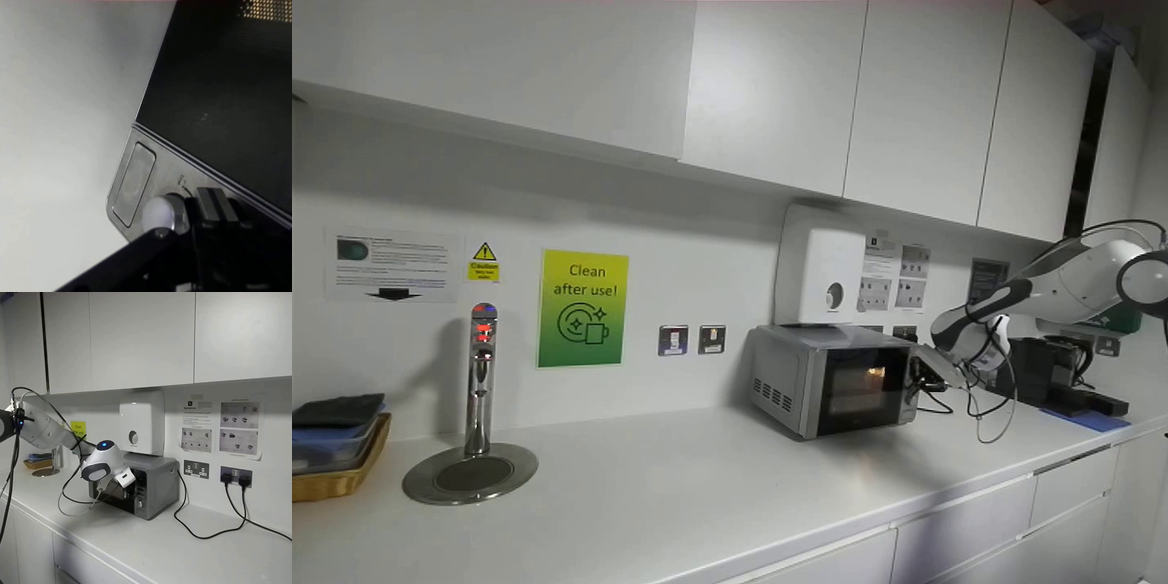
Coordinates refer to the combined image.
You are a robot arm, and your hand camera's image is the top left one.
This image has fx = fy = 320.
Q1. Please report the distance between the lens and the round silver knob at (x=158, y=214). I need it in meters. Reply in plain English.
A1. The round silver knob at (x=158, y=214) sits 0.198 m from the camera.

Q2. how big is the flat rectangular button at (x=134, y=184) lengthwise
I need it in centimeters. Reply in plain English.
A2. The overall length of the flat rectangular button at (x=134, y=184) works out to 5.9 cm.

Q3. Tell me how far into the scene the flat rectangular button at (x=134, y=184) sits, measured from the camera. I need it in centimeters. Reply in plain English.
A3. The distance from the camera to the flat rectangular button at (x=134, y=184) is 23.8 cm.

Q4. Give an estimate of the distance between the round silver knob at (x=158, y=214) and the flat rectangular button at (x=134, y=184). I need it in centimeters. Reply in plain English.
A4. Straight-line distance, the round silver knob at (x=158, y=214) to the flat rectangular button at (x=134, y=184): 4.6 cm.

